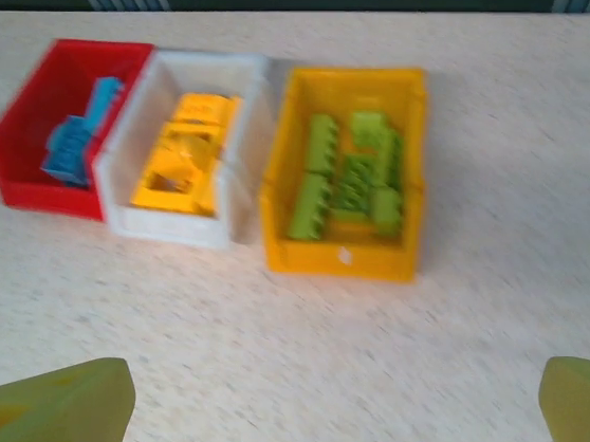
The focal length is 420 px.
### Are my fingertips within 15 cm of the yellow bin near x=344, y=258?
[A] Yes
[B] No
[B]

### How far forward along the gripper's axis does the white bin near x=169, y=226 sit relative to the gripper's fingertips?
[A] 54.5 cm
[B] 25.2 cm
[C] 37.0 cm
[B]

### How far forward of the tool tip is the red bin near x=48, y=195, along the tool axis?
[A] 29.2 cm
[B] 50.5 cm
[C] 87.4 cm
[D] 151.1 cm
[A]

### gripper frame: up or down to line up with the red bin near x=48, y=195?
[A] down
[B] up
[A]

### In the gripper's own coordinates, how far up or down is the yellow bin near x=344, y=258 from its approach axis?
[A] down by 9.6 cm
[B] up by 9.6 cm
[A]

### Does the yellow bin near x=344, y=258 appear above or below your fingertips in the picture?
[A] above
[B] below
[A]

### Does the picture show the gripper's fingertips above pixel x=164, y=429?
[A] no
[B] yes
[B]

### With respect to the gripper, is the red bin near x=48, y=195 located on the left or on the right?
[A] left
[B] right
[A]

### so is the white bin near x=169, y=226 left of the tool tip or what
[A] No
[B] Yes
[B]

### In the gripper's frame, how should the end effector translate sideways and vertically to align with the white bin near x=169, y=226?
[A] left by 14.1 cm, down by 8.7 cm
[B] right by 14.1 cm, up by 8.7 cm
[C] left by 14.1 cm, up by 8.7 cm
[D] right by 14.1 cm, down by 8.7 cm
[A]

